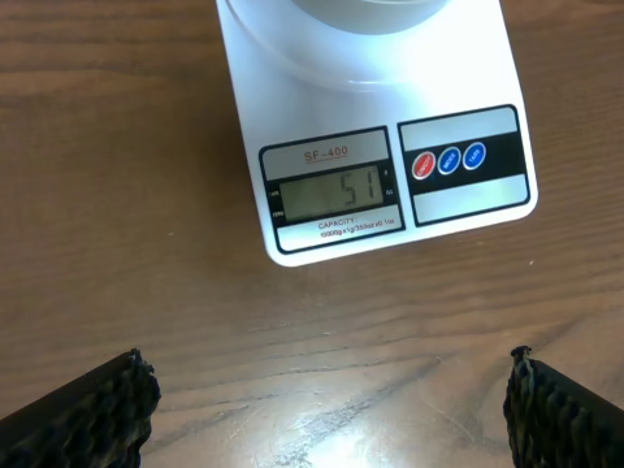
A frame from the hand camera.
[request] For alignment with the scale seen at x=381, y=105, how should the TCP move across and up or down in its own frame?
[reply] right 25 millimeters; up 36 millimeters
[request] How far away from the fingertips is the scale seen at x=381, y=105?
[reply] about 161 millimeters
